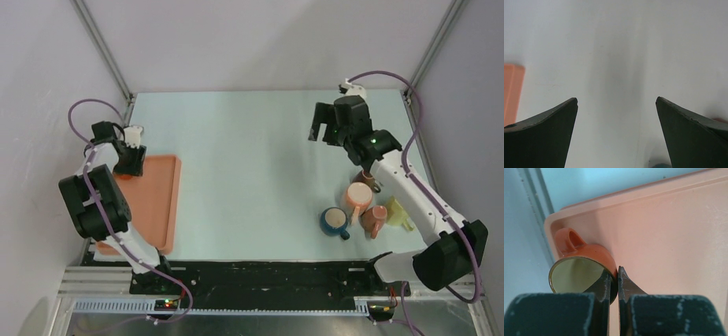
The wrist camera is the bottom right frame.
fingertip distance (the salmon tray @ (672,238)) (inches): 2.9
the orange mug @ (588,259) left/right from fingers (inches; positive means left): 0.9
